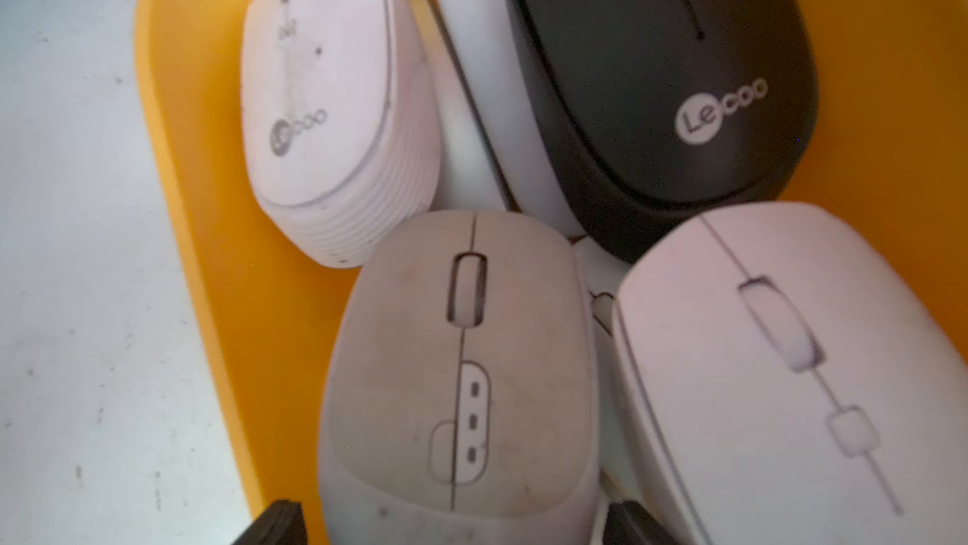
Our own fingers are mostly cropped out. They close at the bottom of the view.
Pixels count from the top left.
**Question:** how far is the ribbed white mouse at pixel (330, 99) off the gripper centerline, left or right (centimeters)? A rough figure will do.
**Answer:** left 4

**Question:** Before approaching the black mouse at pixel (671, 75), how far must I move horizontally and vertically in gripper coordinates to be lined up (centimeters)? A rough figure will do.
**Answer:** right 5, then up 9

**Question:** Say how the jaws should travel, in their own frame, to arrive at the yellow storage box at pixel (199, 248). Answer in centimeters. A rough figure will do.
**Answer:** left 8, then up 5, then forward 4

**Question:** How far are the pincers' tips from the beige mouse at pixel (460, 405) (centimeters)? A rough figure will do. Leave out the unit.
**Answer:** 3

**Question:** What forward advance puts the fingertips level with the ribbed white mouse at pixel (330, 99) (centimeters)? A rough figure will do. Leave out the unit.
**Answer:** 6

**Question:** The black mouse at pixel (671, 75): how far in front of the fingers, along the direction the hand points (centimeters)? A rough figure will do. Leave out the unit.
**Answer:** 4

